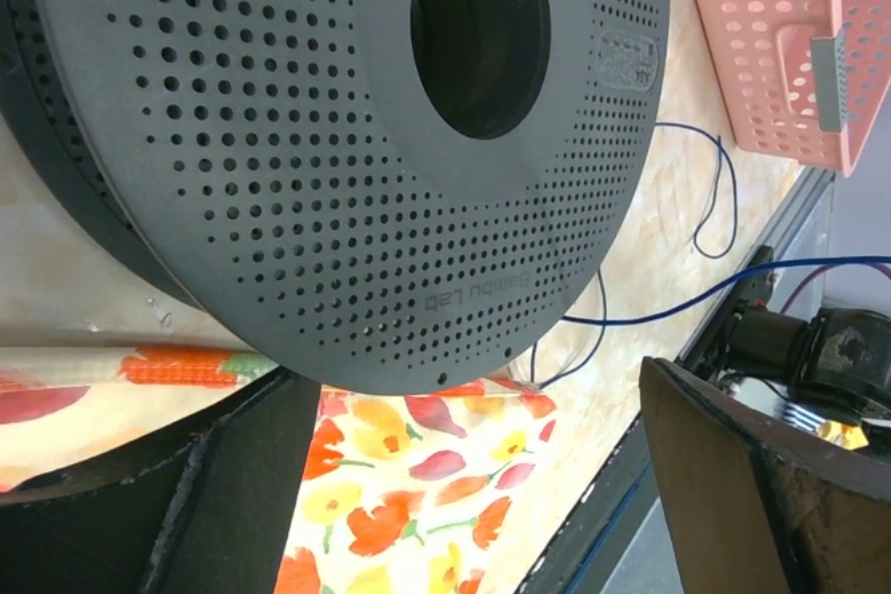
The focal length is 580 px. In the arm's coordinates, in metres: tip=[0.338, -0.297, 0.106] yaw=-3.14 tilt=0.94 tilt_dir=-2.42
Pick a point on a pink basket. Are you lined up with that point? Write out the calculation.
Pink basket: at (803, 79)
Spot straight below the gripper: (429, 344)
Offset right in the image ~ 0.314 m
Offset up in the image ~ 0.083 m
Image right, in the arm's axes = (cos(yaw), sin(yaw)) = (cos(-3.14), sin(-3.14)) = (-1.000, -0.002)
Image up, in the arm's axes = (-sin(yaw), cos(yaw)) = (0.002, -1.000)
Move = offset right * image right + offset up * image up = 0.314 * (-1.000, -0.002) + 0.083 * (0.002, -1.000) = (-0.314, -0.084) m
Target = tip + move = (0.338, -0.297) + (-0.314, -0.084) = (0.024, -0.381) m
Distance to move = sqrt((-0.314)**2 + (-0.084)**2) = 0.325 m
Lined up (within 0.02 m)? 0.325 >= 0.02, so no
